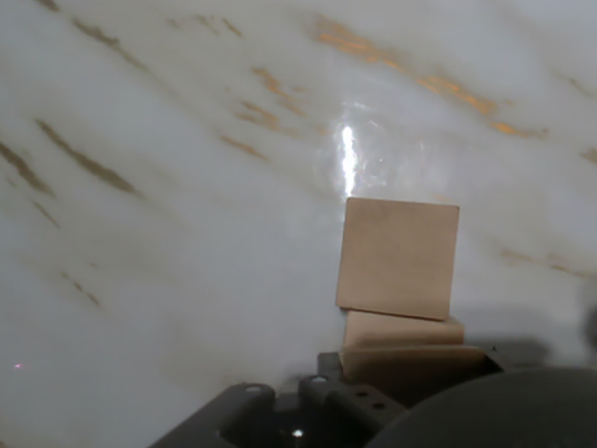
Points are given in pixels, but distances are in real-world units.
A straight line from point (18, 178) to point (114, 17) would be 102mm long.
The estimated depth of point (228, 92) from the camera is 312mm.
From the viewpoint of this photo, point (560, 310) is 287mm away.
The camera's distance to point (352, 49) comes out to 305mm.
